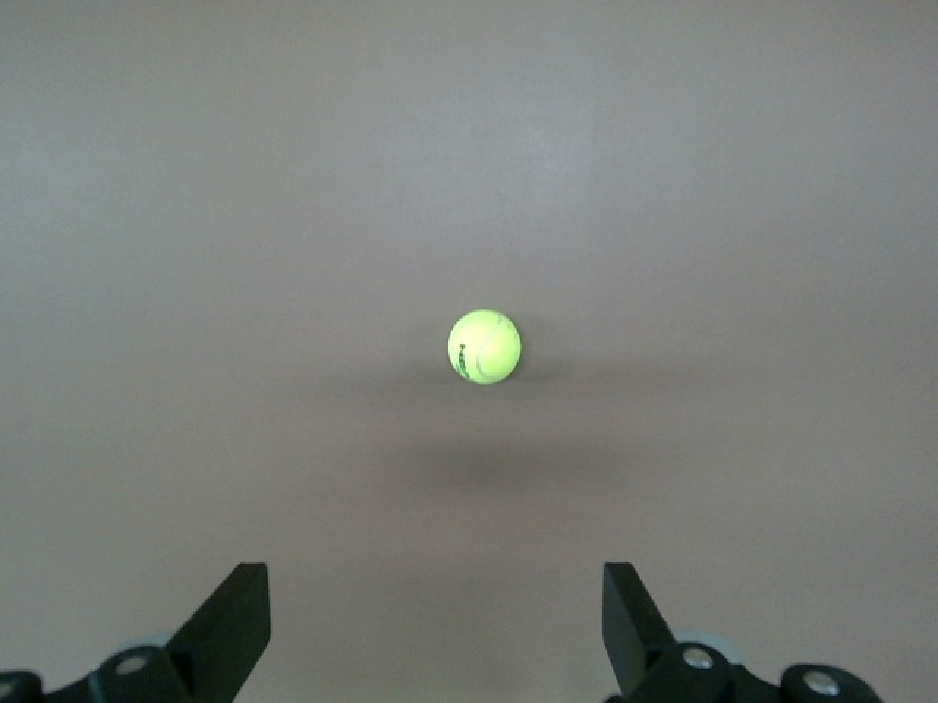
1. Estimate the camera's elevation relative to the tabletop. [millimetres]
It's 540 millimetres up.
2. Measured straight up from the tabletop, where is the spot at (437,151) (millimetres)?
Its height is 0 millimetres.
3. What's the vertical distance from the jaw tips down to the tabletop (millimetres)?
The tips are 391 millimetres up.
